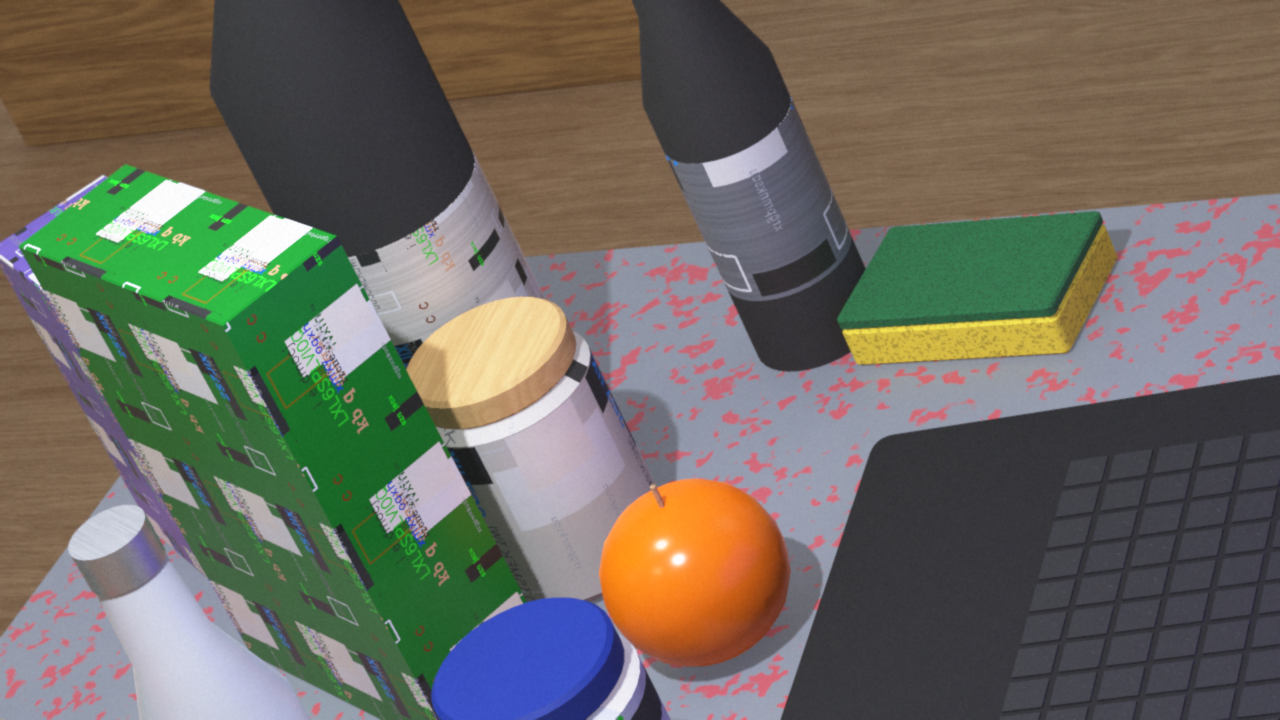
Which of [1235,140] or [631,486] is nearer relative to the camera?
[631,486]

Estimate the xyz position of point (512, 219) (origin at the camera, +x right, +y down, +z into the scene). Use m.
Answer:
(-0.112, -0.123, 3.489)

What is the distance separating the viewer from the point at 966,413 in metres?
1.681

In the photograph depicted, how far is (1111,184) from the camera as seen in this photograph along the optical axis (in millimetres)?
3155

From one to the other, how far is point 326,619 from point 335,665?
36 millimetres

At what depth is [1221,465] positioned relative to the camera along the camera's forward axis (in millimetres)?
1561

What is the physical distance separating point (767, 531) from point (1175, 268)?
9.63 inches

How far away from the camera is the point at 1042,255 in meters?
1.706

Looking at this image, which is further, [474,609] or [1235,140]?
[1235,140]

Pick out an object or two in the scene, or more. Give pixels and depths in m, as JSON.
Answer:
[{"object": "sponge", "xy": [978, 289], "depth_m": 1.704}]

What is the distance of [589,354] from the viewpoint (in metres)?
1.649

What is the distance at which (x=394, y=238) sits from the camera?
1.661 metres

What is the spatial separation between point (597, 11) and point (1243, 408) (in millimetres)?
2030

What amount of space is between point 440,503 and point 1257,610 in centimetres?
33.0

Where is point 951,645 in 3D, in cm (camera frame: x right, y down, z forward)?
(12.0, 11.0, 153.5)

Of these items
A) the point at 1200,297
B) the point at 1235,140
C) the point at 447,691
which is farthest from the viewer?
the point at 1235,140

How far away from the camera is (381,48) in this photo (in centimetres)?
163.3

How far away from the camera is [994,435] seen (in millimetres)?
1638
